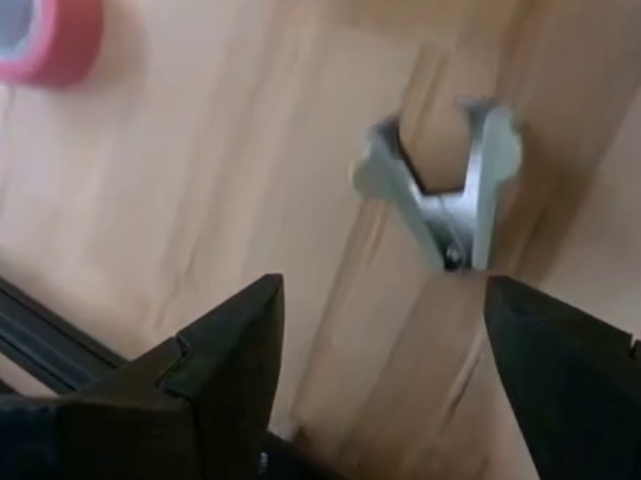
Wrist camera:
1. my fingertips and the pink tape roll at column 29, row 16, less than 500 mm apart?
yes
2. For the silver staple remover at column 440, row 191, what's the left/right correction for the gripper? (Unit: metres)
Maybe 0.026 m to the right.
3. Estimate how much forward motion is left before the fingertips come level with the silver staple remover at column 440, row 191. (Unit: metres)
Still 0.071 m.
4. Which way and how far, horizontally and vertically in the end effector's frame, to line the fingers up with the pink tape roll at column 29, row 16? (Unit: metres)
Go 0.143 m to the left and 0.066 m up.
